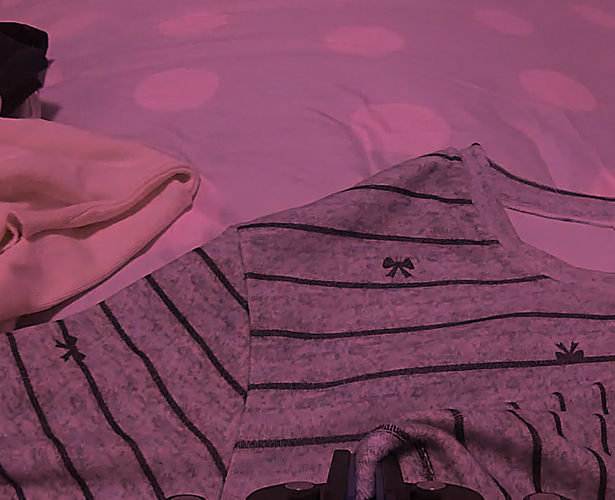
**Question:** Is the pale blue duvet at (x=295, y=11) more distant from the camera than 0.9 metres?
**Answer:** no

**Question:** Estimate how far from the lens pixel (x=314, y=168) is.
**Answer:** approximately 0.350 metres

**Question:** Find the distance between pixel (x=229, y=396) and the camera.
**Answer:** approximately 0.215 metres

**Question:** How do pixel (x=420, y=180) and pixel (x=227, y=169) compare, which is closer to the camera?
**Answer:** pixel (x=420, y=180)

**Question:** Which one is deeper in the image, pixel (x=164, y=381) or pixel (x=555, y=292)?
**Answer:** pixel (x=555, y=292)

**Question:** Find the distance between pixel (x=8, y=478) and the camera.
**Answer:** approximately 0.166 metres

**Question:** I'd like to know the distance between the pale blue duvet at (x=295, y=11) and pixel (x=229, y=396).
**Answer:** approximately 0.453 metres

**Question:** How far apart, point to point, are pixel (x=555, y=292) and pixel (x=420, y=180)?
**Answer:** approximately 0.101 metres

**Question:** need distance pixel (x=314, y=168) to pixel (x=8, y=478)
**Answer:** approximately 0.261 metres

